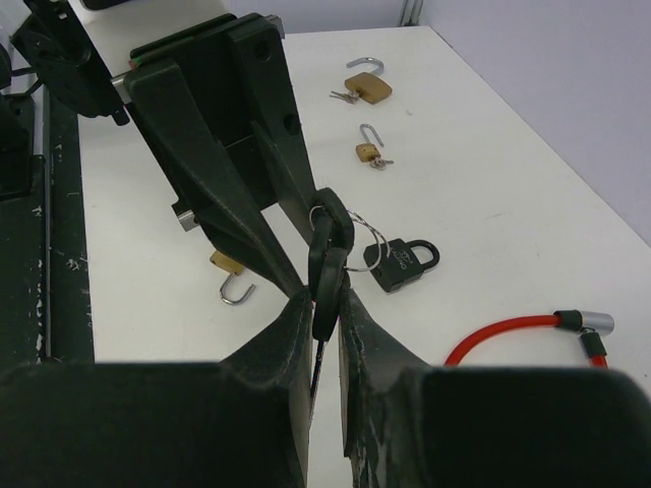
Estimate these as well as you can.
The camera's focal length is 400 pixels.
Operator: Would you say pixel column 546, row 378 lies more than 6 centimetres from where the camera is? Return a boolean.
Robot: False
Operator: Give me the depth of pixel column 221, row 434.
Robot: Around 4.0 centimetres.
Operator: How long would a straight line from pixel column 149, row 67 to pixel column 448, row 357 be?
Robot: Around 37.1 centimetres.
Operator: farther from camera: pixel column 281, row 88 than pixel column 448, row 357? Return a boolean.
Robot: False
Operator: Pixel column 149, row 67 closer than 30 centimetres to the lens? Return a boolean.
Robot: True
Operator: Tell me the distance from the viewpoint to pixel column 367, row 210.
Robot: Around 52.0 centimetres.
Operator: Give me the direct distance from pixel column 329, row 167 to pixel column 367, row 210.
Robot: Around 9.1 centimetres.
